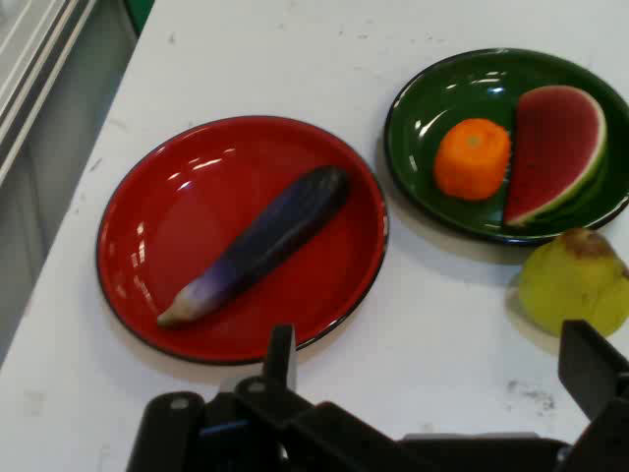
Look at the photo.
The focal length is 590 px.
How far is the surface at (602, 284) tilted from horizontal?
51 deg
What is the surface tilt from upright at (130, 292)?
47 deg
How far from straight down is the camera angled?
33 deg
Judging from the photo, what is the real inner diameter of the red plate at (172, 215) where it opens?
22.9 centimetres
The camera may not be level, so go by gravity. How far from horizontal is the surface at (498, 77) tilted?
34 deg
